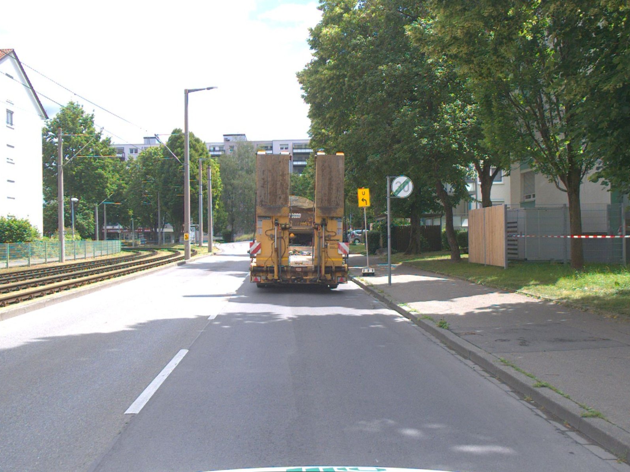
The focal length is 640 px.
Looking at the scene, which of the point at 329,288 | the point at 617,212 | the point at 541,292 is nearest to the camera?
the point at 541,292

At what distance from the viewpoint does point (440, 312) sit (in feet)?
39.2

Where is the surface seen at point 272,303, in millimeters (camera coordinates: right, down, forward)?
(-977, 1460, 14538)

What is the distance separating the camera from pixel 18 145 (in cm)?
5221

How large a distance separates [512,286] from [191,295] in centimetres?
784

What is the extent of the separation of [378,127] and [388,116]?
56 cm

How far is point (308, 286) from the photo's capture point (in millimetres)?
19030

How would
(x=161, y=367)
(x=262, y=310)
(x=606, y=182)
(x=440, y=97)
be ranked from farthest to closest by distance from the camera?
(x=440, y=97) > (x=262, y=310) > (x=606, y=182) > (x=161, y=367)

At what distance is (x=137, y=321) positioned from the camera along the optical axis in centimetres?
1124

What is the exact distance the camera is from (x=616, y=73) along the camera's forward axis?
9.15 m

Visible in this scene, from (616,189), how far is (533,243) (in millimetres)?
11683

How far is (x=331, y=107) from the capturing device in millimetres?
32642

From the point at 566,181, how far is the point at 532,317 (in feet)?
27.9

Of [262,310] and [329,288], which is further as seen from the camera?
[329,288]

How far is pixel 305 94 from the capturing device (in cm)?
3264

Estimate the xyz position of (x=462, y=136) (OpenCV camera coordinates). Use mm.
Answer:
(5340, -3437, 23065)

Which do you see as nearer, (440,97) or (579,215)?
(579,215)

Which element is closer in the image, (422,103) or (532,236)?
(532,236)

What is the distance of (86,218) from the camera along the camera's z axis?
73933 mm

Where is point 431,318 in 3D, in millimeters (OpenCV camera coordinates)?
(2035, 1366, 11157)

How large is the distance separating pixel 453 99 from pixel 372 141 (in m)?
3.34

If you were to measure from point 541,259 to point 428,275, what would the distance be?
12.2 feet

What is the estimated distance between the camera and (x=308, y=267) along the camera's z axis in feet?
52.9
